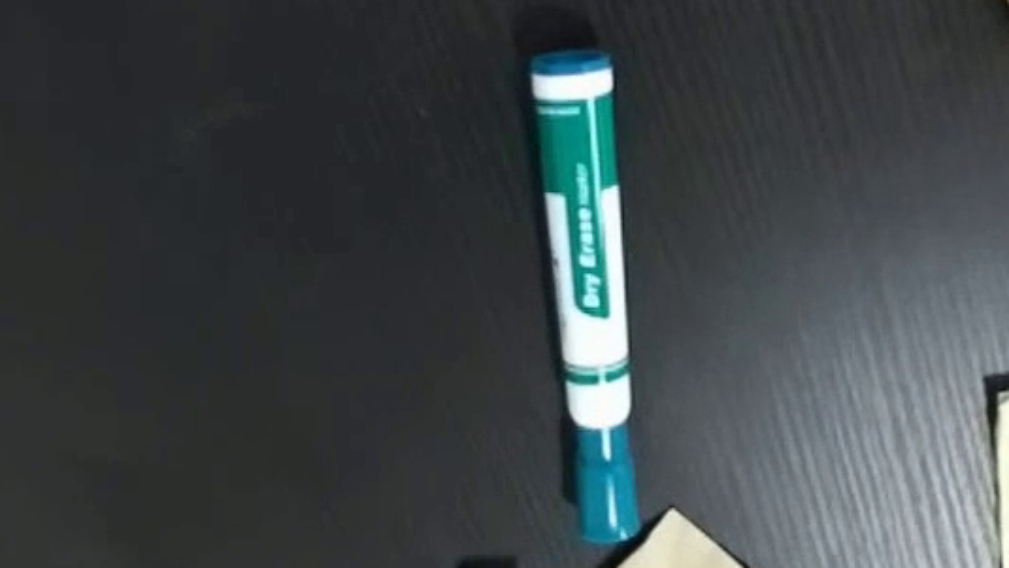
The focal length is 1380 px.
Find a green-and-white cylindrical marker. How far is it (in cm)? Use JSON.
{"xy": [566, 74], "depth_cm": 33.3}
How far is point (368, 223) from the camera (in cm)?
36.1
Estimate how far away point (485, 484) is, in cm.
39.5
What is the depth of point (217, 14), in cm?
33.8
